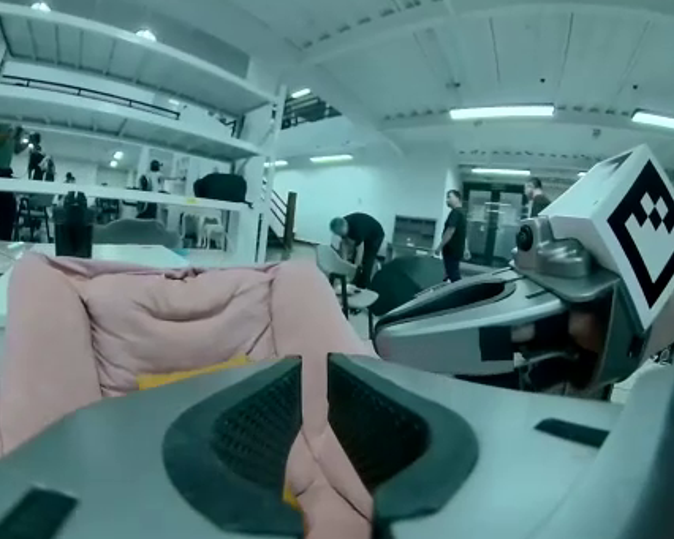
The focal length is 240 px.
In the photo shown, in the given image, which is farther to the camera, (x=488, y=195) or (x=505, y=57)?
(x=488, y=195)

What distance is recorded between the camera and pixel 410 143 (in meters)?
4.415

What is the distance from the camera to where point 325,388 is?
1.580 ft

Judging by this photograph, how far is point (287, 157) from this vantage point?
5019mm

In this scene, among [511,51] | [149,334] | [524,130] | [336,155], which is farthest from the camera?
[336,155]

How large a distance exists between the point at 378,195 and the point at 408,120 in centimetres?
176.0

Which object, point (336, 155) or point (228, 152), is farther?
point (336, 155)

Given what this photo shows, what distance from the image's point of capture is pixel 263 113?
5.542 feet

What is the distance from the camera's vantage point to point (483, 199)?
5.395 m

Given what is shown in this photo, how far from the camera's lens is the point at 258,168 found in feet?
5.751

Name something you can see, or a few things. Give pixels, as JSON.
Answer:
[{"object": "cushion", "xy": [192, 376]}]

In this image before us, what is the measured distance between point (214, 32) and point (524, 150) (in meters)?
5.568

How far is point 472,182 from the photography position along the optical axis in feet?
17.801

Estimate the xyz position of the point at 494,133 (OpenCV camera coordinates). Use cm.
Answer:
(287.0, -231.4, 345.2)

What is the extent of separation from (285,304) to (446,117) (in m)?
3.974

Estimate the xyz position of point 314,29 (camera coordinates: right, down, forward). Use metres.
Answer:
(-0.186, -2.412, 1.690)

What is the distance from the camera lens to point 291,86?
2343 millimetres

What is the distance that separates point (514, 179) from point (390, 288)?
499.6cm
